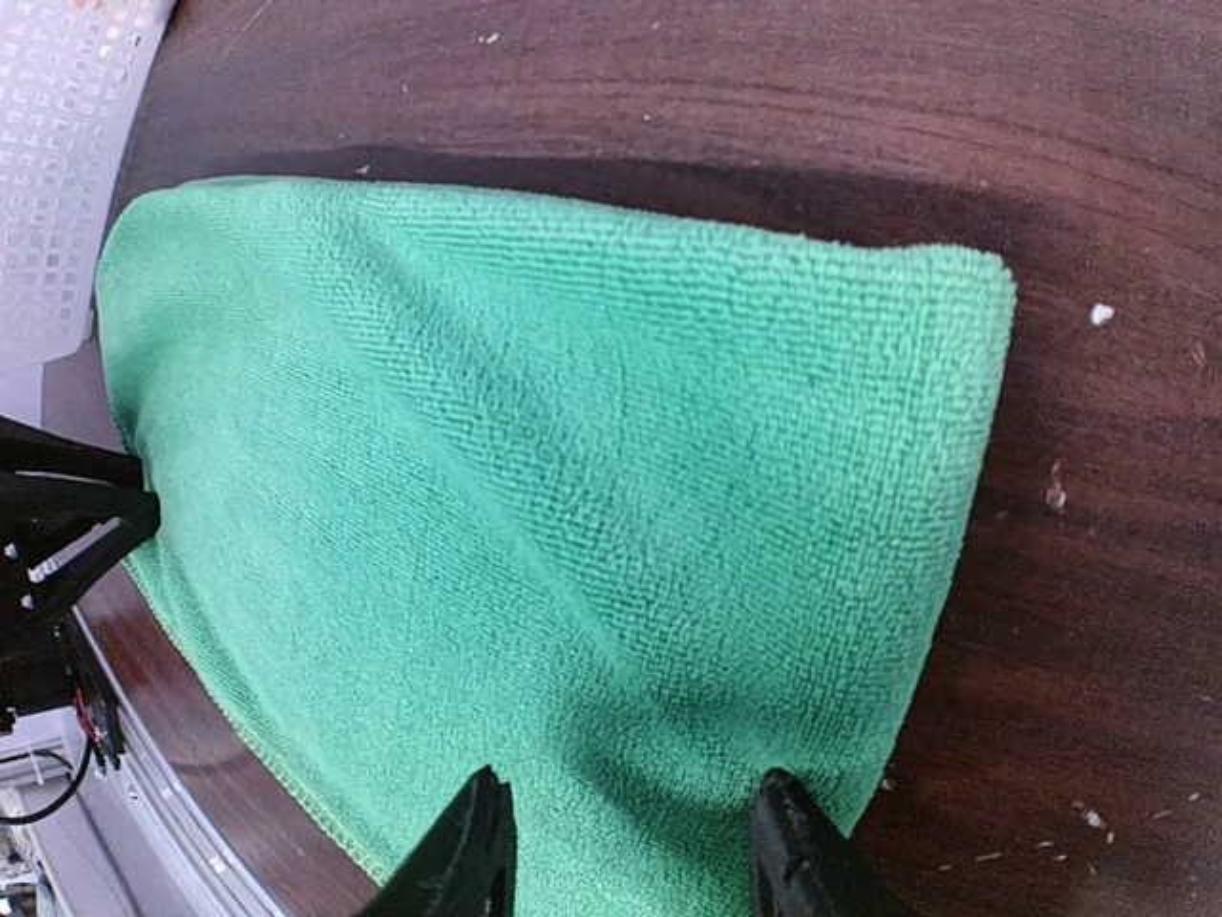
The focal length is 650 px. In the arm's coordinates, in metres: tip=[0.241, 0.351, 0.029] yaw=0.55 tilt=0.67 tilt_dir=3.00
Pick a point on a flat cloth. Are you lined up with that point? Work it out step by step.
Flat cloth: pixel (554, 478)
Going straight down, the gripper lands at: (643, 791)
Offset right in the image ≈ -0.010 m
Offset up in the image ≈ 0.051 m
Image right, in the arm's axes = (cos(yaw), sin(yaw)) = (cos(0.55), sin(0.55)) = (0.853, 0.523)
Image up, in the arm's axes = (-sin(yaw), cos(yaw)) = (-0.523, 0.853)
Move = offset right · image right + offset up · image up = -0.010 · (0.853, 0.523) + 0.051 · (-0.523, 0.853) = (-0.035, 0.038) m
New position = tip + move = (0.241, 0.351) + (-0.035, 0.038) = (0.206, 0.389) m
Distance to move = √((-0.035)² + 0.038²) = 0.052 m
Lined up (within 0.02 m)? 0.052 ≥ 0.02, so no
